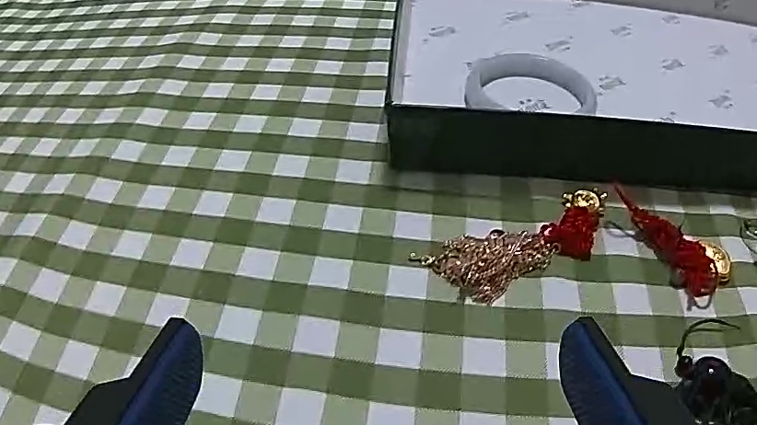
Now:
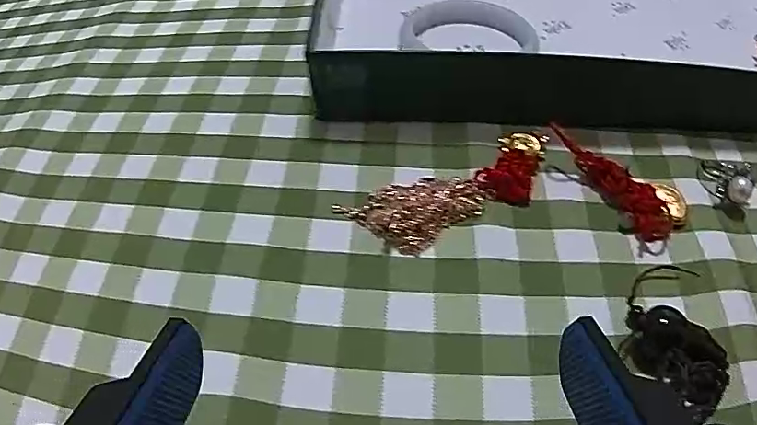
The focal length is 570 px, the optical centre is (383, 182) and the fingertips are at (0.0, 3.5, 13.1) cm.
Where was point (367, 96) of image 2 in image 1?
[439, 147]
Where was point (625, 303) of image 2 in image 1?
[675, 354]
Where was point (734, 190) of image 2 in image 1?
out of view
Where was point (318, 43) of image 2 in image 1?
[394, 95]
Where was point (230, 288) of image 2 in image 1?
[313, 329]
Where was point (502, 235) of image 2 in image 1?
[566, 287]
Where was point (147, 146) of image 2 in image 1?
[222, 183]
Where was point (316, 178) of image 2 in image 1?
[391, 226]
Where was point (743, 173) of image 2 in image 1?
out of view
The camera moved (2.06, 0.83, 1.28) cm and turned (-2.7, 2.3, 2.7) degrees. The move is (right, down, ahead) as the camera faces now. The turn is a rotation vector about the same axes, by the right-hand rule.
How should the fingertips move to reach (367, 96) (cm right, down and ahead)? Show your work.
Same point in image 1: (439, 147)
Lens distortion: small
Corrected for the turn = (439, 147) rotated by (2.7, -2.3, -2.7) degrees = (414, 118)
Shift in x = 414 - 367 = 47 px
Pixels from centre = 414 - 383 = 31 px
Depth = (focal length · move right - pixels from centre · move ahead) / shift = (570 · 2.06 - 31 · 1.28) / 47 = (1174.2 - 39.68) / 47 = 1134.52 / 47 = 24.1 cm
Right of the camera = (x - centre x) · depth / focal length = (367 - 383) · 24.1 / 570 = -0.7 cm
Down from the camera = (y - centre y) · depth / focal length = (96 - 182) · 24.1 / 570 = -3.6 cm
From the fingertips = (right, down, depth) - fingertips = (-0.7, -3.6, 24.1) - (0.0, 3.5, 13.1) = (-0.7, -7.1, 11.0) cm
Between the fingers? no
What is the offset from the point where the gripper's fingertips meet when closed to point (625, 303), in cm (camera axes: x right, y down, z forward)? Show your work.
Same point in image 1: (675, 354)
Lens distortion: too large to triangulate
Depth by eye ≈ 17.4 cm
Right of the camera ≈ 8.0 cm
Down from the camera ≈ 4.0 cm
From the fingertips = (right, down, depth) - fingertips = (8.0, 4.0, 17.4) - (0.0, 3.5, 13.1) = (8.0, 0.5, 4.3) cm
Between the fingers? no
